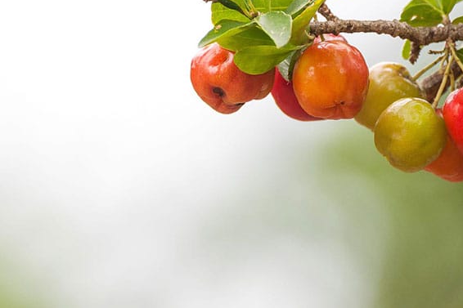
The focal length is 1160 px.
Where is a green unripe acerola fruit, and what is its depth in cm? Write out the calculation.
Location: (410, 134)
Edge pixels: (410, 98), (410, 171)
Size in pixels = 171 − 98 = 73 px
True size ≈ 2.0 cm
Depth = focal length × true size ÷ size in pixels = 1160 × 2.0 ÷ 73 = 31.8 cm
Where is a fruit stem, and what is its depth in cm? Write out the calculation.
Location: (442, 82)
Edge pixels: (434, 107), (451, 57)
Size in pixels = √((451 − 434)² + (107 − 57)²) = 53 px
True size ≈ 1.5 cm
Depth = focal length × true size ÷ size in pixels = 1160 × 1.5 ÷ 53 = 32.8 cm
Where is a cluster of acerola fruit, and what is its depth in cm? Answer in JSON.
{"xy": [400, 102], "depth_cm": 31.5}
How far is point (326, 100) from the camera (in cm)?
29.5
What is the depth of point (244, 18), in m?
0.289
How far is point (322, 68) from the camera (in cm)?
29.4
